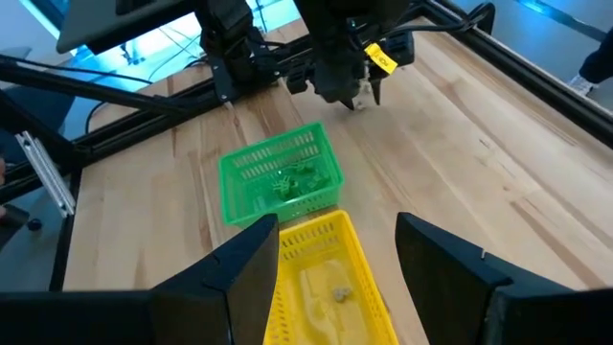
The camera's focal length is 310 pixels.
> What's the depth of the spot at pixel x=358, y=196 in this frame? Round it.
roughly 41 centimeters
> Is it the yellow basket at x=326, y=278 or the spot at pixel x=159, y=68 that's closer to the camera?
the yellow basket at x=326, y=278
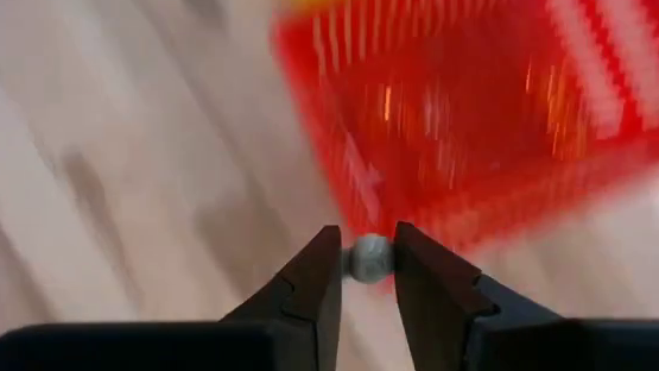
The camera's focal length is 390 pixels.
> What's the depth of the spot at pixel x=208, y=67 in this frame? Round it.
roughly 20 centimeters
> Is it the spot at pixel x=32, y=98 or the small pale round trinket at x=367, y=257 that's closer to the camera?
the small pale round trinket at x=367, y=257
